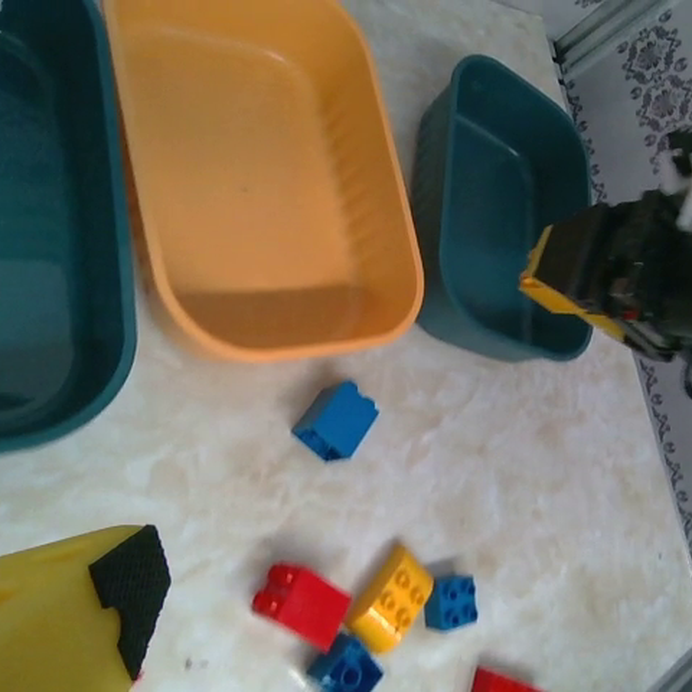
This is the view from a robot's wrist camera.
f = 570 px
<question>To separate the red lego at (297, 599) from the gripper, is it good advice to move the red lego at (297, 599) toward the camera image's right?</question>
<answer>No</answer>
<question>Turned upside down by a half turn, would the image show the dark teal tub at (56, 317) in its left half?</question>
<answer>No</answer>
